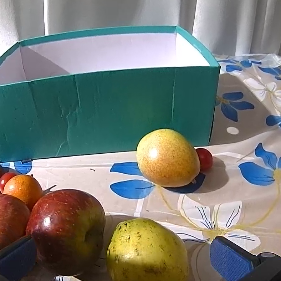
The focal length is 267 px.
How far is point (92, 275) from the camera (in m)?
0.216
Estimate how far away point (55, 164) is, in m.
0.322
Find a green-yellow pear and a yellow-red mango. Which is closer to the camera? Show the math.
Green-yellow pear: at (147, 263), depth ≈ 16.7 cm
Yellow-red mango: at (166, 157), depth ≈ 25.3 cm
Compare the depths: 16.7 < 25.3
Closer to the camera: green-yellow pear
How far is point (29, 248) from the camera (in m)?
0.117
